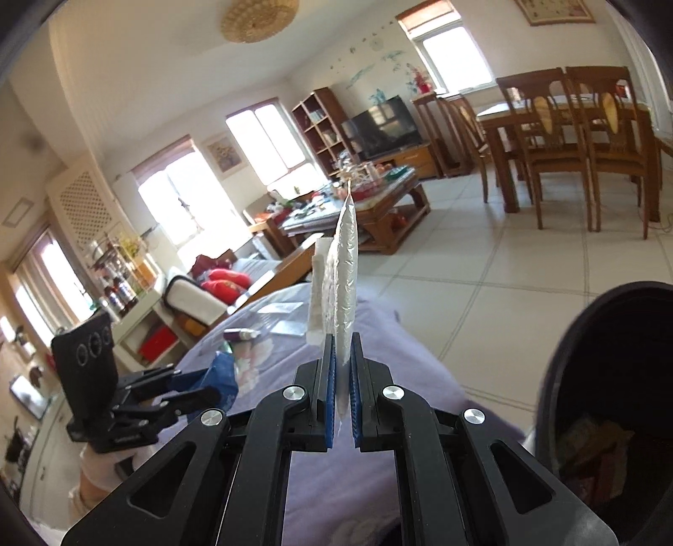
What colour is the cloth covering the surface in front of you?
The cloth is pale purple.
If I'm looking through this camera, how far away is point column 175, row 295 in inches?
40.6 inches
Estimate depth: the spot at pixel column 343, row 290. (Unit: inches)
4.6 inches
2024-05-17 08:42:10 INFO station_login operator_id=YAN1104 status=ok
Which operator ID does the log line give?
YAN1104
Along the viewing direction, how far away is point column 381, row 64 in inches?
102.7 inches
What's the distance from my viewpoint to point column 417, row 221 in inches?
87.4 inches
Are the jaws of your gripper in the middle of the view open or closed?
Closed, on something thin
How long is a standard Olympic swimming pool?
50 metres
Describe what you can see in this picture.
A black gripper holds a thin, silvery-white item above a purple cloth, with a second gripper on the left, a black bin on the right, and a bright living and dining room with wooden furniture behind.
